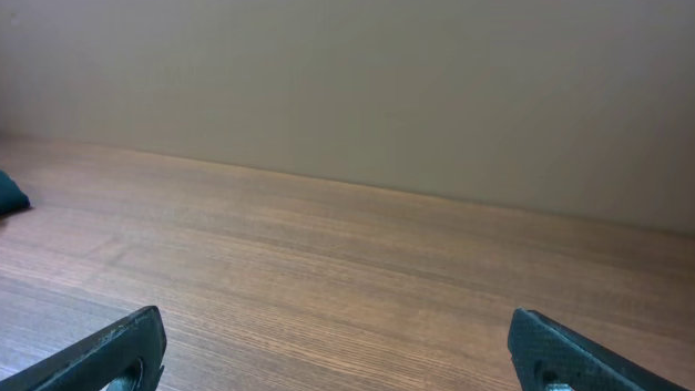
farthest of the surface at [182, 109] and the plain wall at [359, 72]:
The surface at [182, 109]
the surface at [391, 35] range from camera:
52.6 centimeters
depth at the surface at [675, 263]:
47.0 centimeters
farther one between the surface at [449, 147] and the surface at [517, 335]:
The surface at [449, 147]
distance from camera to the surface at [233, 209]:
53.6 centimeters
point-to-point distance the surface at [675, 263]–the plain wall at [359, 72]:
50.5 centimeters
